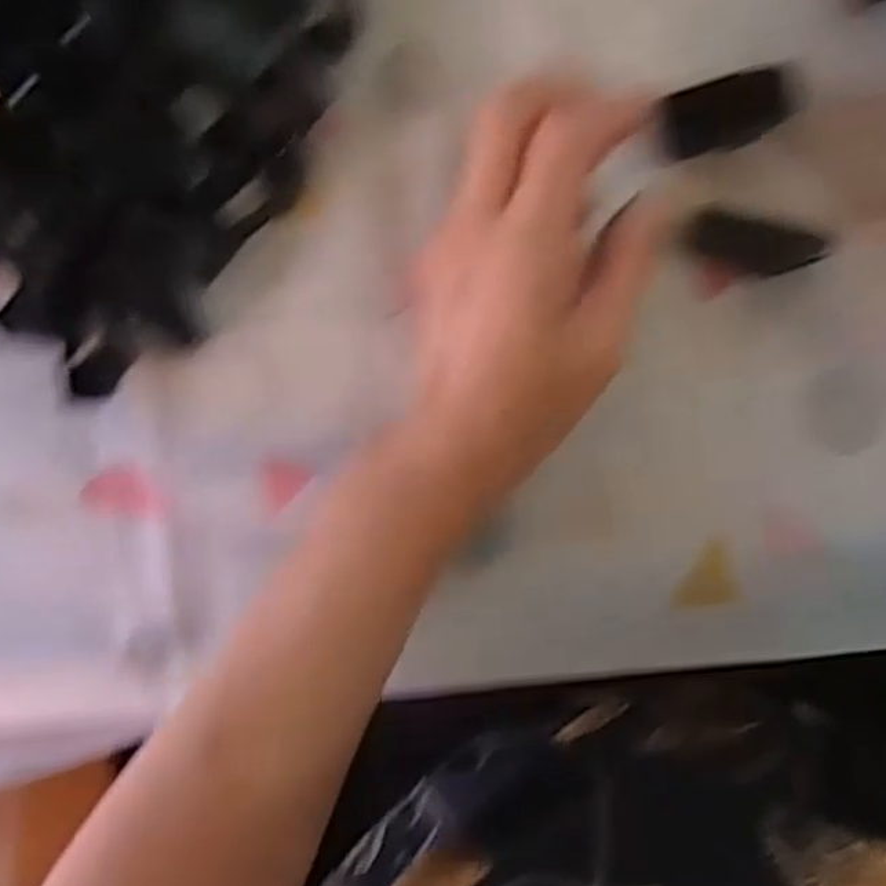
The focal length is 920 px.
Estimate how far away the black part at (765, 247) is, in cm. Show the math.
Edges: (683, 227), (827, 256)
Physical size ≈ 5.4 cm
Size in pixels = sqrt((827 - 683)^2 + (256 - 227)^2) = 147 px
Depth = focal length * physical size / size in pixels = 920 * 5.4 / 147 = 33.8 cm
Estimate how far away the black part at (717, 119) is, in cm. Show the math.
Edges: (655, 134), (794, 93)
Physical size ≈ 5.3 cm
Size in pixels = sqrt((794 - 655)^2 + (134 - 93)^2) = 145 px
Depth = focal length * physical size / size in pixels = 920 * 5.3 / 145 = 33.6 cm
